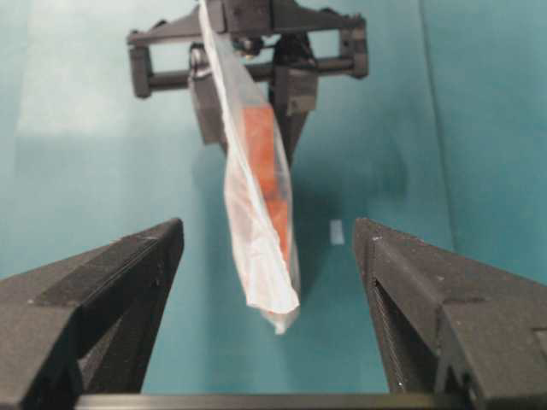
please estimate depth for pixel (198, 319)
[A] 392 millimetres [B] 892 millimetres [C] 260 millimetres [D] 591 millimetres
[A] 392 millimetres
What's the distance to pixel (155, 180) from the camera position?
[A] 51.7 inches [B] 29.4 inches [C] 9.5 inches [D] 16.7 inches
[D] 16.7 inches
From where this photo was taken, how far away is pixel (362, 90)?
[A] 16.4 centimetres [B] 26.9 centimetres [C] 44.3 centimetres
[C] 44.3 centimetres
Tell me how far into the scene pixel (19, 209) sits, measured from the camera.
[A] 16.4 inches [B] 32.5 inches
[A] 16.4 inches
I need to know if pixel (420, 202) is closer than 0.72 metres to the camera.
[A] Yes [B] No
[A] Yes
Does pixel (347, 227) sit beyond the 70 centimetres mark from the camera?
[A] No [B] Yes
[A] No
